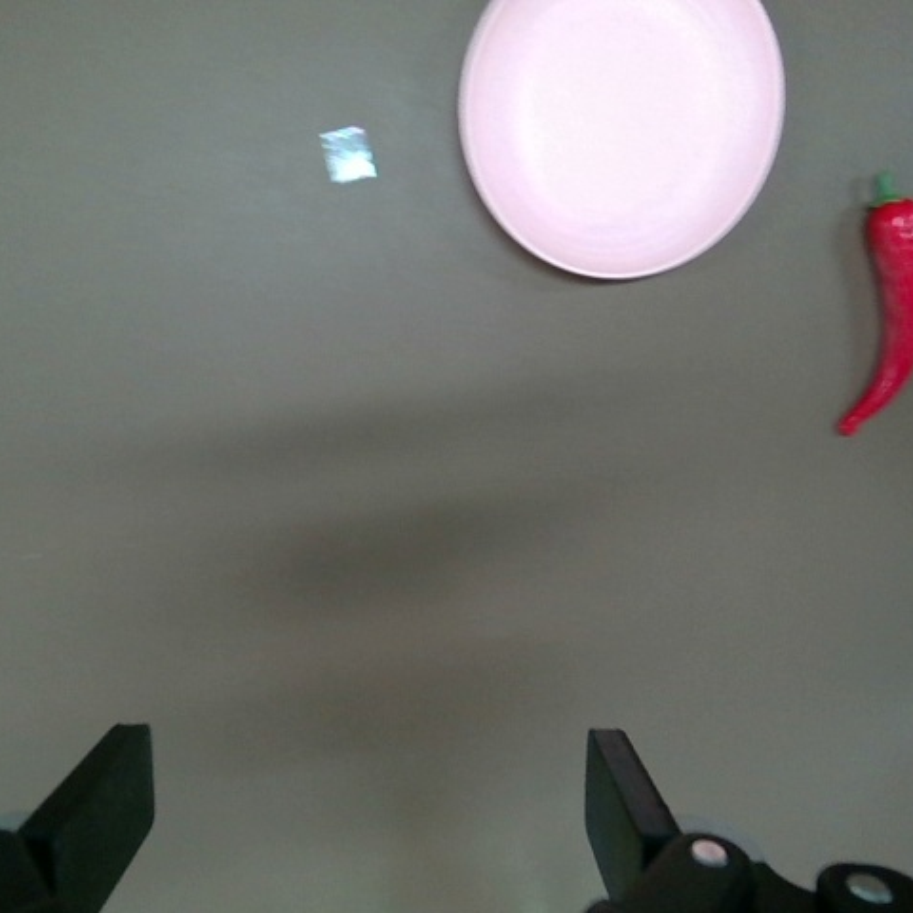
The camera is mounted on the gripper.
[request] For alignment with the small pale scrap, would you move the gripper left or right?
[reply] left
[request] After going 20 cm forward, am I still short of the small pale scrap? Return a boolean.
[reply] true
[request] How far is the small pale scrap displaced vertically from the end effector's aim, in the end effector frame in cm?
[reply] up by 22.9 cm
